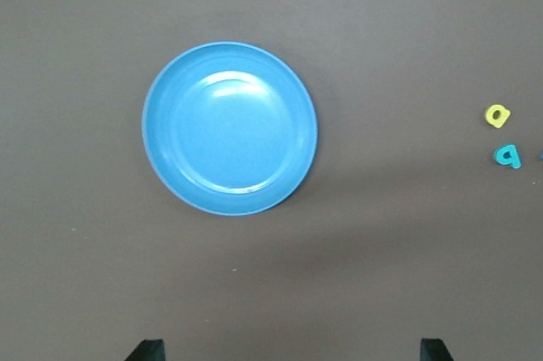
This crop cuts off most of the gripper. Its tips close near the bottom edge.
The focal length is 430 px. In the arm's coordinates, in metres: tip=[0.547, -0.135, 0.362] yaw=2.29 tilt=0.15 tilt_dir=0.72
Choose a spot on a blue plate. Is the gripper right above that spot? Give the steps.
Blue plate: pixel (230, 125)
Spot straight below the gripper: (312, 164)
Offset right in the image ~ -0.095 m
Offset up in the image ~ 0.050 m
Image right, in the arm's axes = (cos(yaw), sin(yaw)) = (cos(2.29), sin(2.29)) = (-0.659, 0.752)
Image up, in the arm's axes = (-sin(yaw), cos(yaw)) = (-0.752, -0.659)
Move = offset right * image right + offset up * image up = -0.095 * (-0.659, 0.752) + 0.050 * (-0.752, -0.659) = (0.025, -0.104) m
Target = tip + move = (0.547, -0.135) + (0.025, -0.104) = (0.572, -0.239) m
Distance to move = sqrt(0.025**2 + (-0.104)**2) = 0.107 m
Lined up (within 0.02 m)? 0.107 >= 0.02, so no
